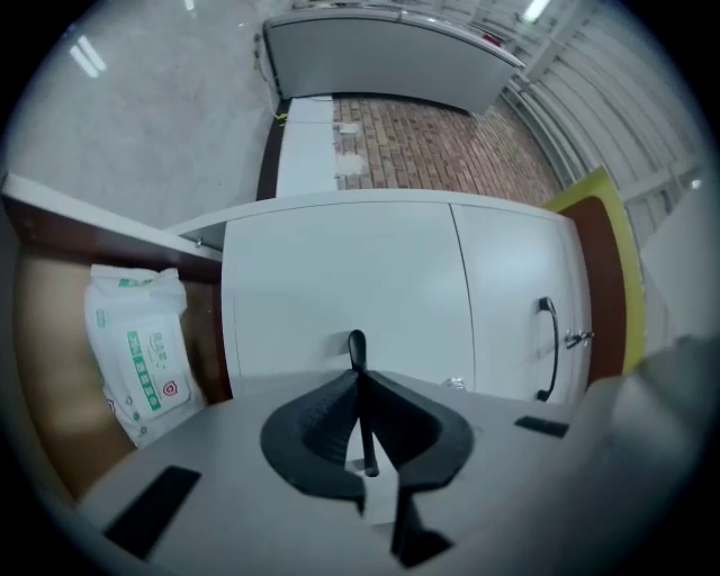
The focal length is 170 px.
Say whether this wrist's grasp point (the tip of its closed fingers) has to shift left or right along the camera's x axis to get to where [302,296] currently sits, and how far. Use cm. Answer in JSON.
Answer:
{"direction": "left", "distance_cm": 4.6}

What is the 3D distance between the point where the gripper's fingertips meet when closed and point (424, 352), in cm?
4.1

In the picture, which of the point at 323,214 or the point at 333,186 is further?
the point at 333,186

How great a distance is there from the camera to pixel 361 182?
2.342 ft

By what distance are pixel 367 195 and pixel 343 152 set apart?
0.87 metres

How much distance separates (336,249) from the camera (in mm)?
115

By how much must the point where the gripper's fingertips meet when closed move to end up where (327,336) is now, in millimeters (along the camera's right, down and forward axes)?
(-29, -20, 1)

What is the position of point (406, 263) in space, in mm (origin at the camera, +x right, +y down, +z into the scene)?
(34, -17, 117)

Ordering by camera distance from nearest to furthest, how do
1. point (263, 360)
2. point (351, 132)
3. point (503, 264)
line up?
point (263, 360)
point (503, 264)
point (351, 132)

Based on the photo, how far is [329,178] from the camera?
2.293 ft

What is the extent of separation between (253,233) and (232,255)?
24 millimetres

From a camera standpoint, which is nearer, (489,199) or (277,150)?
(489,199)

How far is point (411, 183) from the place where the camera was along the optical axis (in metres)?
0.73

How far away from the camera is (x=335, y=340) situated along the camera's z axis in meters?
0.11

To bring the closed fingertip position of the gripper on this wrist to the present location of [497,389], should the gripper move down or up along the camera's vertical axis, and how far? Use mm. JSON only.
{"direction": "down", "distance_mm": 35}

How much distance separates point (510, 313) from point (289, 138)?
42.39 inches

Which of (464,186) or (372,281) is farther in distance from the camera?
(464,186)

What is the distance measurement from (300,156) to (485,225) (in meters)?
0.89

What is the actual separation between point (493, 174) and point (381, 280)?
1.28 metres

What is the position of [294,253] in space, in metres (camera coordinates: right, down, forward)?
(-0.045, -0.024, 0.112)

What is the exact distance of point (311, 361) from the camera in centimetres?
10.5

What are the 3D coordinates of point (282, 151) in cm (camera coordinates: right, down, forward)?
(-36.8, -66.3, 65.3)

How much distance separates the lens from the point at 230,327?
104 millimetres

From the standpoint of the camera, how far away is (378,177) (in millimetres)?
723

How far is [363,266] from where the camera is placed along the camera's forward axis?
11.5 cm

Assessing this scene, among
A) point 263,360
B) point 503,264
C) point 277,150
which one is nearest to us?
point 263,360
